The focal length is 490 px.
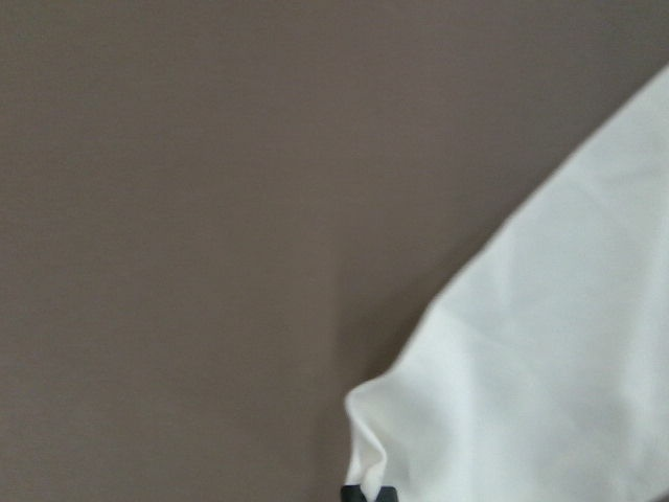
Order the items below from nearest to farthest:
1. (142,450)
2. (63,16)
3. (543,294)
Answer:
(63,16) < (142,450) < (543,294)

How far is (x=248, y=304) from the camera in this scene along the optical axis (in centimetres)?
16.9

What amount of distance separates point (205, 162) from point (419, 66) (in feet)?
0.27

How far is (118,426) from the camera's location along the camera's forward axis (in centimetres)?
16.6

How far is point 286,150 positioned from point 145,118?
46 mm

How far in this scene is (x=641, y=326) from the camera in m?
0.20

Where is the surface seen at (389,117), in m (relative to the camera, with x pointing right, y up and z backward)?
(0.019, 0.048, -0.170)

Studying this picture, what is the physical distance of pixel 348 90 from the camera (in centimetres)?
16.7

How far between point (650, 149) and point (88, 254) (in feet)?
0.70

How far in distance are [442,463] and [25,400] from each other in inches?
5.84

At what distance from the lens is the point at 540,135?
181 mm

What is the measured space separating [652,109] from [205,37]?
0.560 feet

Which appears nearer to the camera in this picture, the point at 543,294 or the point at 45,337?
the point at 45,337

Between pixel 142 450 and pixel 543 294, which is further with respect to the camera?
pixel 543 294

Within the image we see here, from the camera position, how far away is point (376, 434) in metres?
0.17

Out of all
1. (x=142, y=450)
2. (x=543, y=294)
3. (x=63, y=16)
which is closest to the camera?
(x=63, y=16)

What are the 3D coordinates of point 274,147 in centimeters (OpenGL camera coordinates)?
(-2.1, 3.6, -16.5)

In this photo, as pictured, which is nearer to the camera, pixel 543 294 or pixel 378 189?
pixel 378 189

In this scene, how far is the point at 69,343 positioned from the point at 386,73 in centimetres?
14.0

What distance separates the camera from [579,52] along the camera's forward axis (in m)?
0.18

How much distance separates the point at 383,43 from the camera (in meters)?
0.17

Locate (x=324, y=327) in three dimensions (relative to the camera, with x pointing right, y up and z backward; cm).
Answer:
(-0.4, -2.7, -17.5)

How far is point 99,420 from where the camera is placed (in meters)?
0.17
